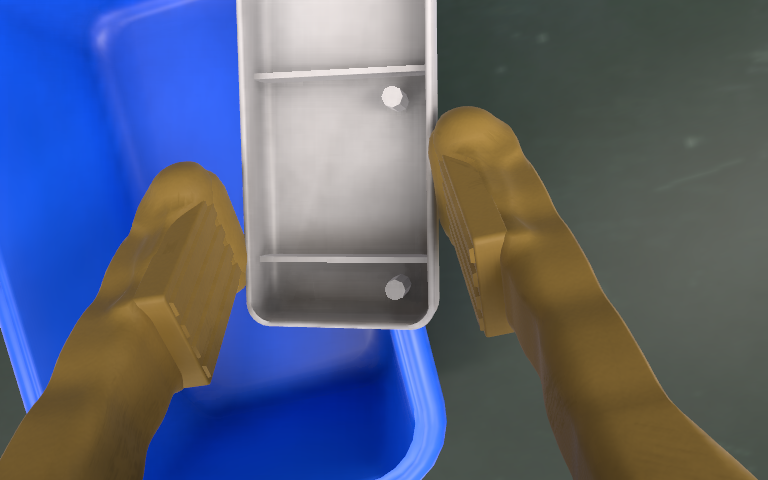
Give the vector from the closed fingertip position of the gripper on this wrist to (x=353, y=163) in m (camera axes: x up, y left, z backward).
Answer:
(0.008, -0.004, -0.006)

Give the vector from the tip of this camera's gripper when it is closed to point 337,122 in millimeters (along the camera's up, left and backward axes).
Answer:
(18, 0, -6)

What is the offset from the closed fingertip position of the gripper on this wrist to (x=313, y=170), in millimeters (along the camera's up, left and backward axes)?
(7, 6, -8)

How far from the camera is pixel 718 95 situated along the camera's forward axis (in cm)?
24.0

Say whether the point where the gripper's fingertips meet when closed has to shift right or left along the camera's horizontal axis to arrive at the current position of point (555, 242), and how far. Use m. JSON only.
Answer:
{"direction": "right", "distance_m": 0.036}

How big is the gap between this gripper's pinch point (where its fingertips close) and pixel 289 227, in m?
0.02

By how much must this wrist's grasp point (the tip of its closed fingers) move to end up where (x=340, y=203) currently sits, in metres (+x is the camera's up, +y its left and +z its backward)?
(0.000, -0.001, -0.008)

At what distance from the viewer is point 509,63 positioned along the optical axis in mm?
247

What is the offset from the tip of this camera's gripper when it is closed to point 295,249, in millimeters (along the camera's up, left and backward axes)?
(-11, 10, -11)

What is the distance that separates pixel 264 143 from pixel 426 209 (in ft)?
0.13

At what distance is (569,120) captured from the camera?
0.809 ft

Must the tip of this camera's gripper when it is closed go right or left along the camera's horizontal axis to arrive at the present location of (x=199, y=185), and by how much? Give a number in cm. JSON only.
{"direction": "left", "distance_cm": 2.5}

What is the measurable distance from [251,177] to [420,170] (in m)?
0.04

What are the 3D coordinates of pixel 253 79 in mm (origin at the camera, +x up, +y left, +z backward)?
(35, 28, -138)

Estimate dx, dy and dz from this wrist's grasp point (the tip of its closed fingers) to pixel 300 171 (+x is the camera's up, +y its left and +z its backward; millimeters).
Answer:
(7, 9, -9)

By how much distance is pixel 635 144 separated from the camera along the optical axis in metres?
0.24

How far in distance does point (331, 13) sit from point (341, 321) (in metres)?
0.07

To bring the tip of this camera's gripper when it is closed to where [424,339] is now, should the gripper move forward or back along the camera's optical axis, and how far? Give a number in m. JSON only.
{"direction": "forward", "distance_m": 0.052}

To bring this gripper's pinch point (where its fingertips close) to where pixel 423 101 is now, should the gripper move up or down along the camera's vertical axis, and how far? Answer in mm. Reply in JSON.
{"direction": "up", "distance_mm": 21}

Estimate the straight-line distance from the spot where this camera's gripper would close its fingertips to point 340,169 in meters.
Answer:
0.01
